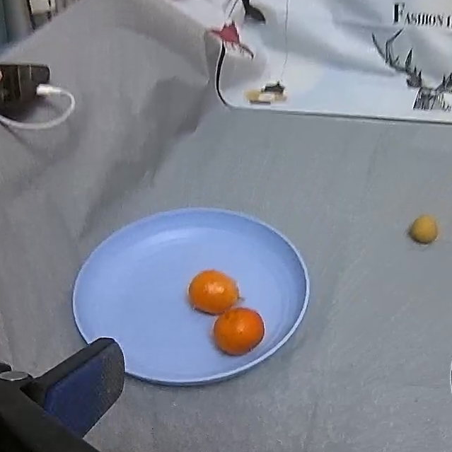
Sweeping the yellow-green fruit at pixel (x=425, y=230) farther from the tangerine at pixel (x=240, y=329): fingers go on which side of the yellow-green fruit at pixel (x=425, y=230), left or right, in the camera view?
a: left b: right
a
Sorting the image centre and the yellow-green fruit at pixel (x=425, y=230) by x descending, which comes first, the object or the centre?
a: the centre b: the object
b
